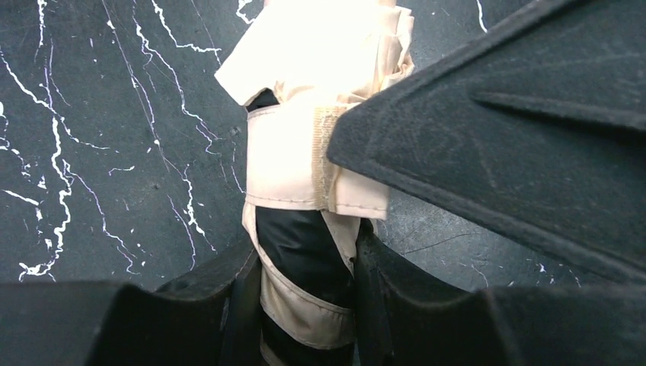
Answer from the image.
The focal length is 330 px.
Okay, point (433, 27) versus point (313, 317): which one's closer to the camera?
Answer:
point (313, 317)
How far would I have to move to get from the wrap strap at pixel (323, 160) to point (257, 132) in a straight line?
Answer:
2.2cm
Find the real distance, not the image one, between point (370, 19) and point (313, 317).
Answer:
9.0cm
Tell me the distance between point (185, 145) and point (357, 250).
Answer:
9.7cm
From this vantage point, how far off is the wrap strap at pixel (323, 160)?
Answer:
9.1cm
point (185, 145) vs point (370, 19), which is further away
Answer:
point (185, 145)
